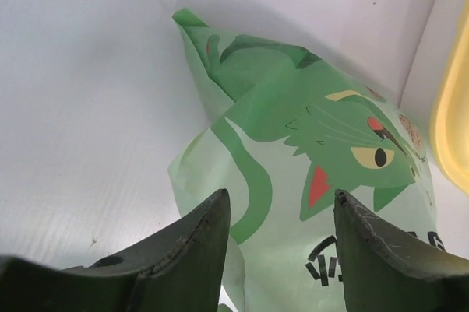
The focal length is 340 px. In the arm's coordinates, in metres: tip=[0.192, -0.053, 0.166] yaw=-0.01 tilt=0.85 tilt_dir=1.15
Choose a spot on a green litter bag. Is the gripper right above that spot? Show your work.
Green litter bag: at (307, 137)
Where the gripper would land: (251, 181)
Error right in the image ≈ 0.038 m
Error up in the image ≈ 0.023 m
Image right, in the arm's axes = (cos(yaw), sin(yaw)) = (cos(-0.01), sin(-0.01)) = (1.000, -0.010)
Image up, in the arm's axes = (-sin(yaw), cos(yaw)) = (0.010, 1.000)
Move = error right × image right + error up × image up = 0.038 × (1.000, -0.010) + 0.023 × (0.010, 1.000) = (0.038, 0.023) m
Goal = tip + move = (0.192, -0.053) + (0.038, 0.023) = (0.230, -0.030) m
Length of the move = √(0.038² + 0.023²) = 0.044 m
Lined up (within 0.02 m)? 0.044 ≥ 0.02, so no
